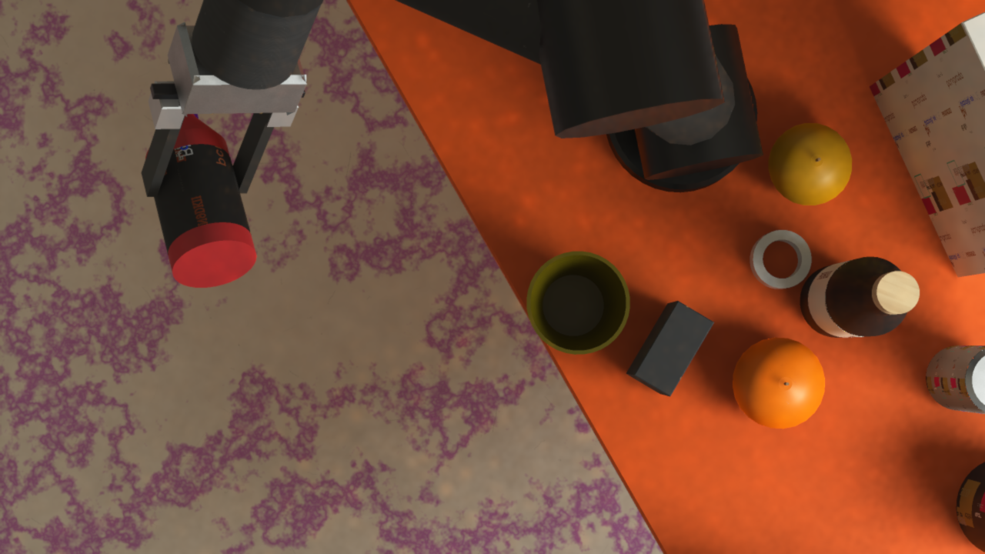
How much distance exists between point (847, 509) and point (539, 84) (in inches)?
17.03

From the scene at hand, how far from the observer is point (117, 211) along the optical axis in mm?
2431

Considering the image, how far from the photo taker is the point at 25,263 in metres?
2.428

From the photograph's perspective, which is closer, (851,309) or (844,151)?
(851,309)

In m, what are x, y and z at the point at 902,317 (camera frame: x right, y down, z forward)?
(0.305, 0.030, 1.375)

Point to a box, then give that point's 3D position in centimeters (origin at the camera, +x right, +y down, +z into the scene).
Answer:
(669, 348), at (13.8, 5.5, 143.4)

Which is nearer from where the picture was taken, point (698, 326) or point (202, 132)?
point (202, 132)

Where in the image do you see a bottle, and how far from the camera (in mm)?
(203,210), 1269 mm

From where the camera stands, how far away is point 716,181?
4.944 feet

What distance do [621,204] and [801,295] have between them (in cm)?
16.6

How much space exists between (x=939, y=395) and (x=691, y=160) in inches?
11.66

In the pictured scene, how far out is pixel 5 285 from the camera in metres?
2.426

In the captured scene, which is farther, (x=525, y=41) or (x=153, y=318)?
(x=153, y=318)

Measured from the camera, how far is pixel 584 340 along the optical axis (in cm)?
148.2

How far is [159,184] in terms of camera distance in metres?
1.284

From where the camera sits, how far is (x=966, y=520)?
4.859ft

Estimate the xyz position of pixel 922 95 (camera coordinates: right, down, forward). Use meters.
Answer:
(0.324, -0.137, 1.391)

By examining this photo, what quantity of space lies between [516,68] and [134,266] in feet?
3.401

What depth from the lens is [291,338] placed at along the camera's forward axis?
7.954 feet
